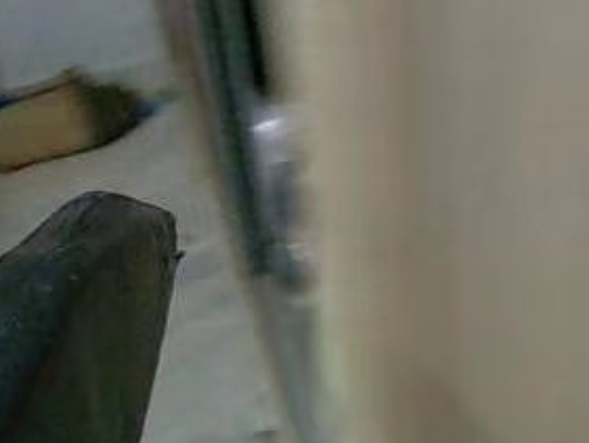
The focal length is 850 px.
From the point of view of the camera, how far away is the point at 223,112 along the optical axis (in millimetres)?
1075

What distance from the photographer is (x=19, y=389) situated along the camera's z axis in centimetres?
6.7

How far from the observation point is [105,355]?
0.274ft

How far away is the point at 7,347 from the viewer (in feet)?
0.226

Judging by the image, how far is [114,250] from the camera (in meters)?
0.086

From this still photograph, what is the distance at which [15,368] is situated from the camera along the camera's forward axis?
6.8 centimetres

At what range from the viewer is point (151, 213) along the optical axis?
9.9 centimetres

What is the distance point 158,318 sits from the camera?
106 mm

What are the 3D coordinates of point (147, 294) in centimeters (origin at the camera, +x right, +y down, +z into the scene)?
(-1.6, 0.8, 9.9)

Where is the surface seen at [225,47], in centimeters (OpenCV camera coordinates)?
(-8.2, -21.0, 103.6)

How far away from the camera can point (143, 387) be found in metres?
0.101
